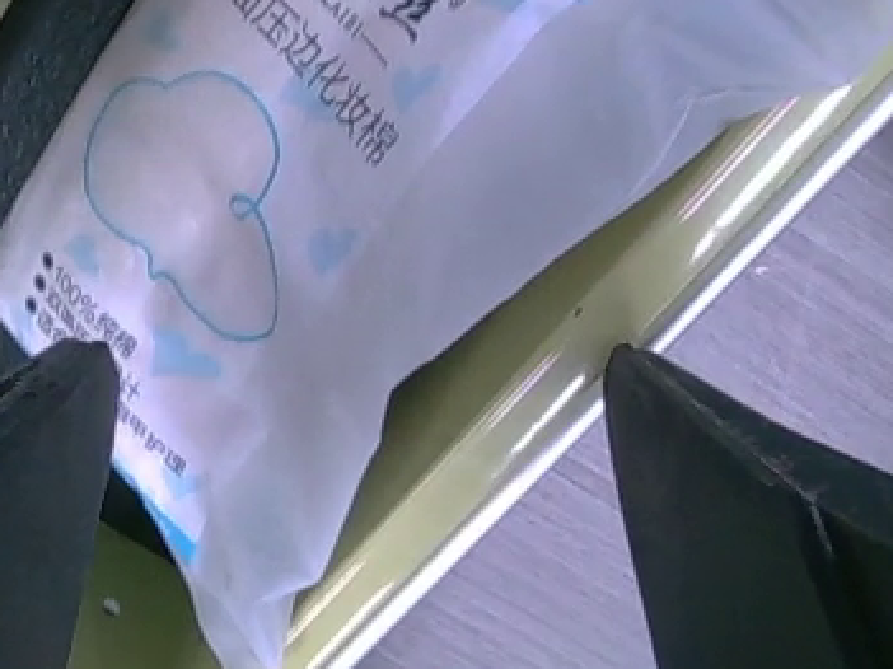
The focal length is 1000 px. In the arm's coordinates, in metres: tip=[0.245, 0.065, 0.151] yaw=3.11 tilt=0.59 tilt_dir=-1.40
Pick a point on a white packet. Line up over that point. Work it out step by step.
White packet: pixel (449, 16)
Going straight down, the gripper lands at: (359, 366)
Offset right in the picture ≈ 0.012 m
Offset up in the picture ≈ 0.051 m
Picture right, in the arm's axes = (cos(yaw), sin(yaw)) = (cos(3.11), sin(3.11)) = (-1.000, 0.032)
Picture up, in the arm's axes = (-sin(yaw), cos(yaw)) = (-0.032, -1.000)
Move = offset right × picture right + offset up × picture up = 0.012 × (-1.000, 0.032) + 0.051 × (-0.032, -1.000) = (-0.014, -0.051) m
Target = tip + move = (0.245, 0.065) + (-0.014, -0.051) = (0.231, 0.014) m
Distance to move = √((-0.014)² + (-0.051)²) = 0.053 m
Lined up already (within 0.02 m)? 0.053 ≥ 0.02, so no
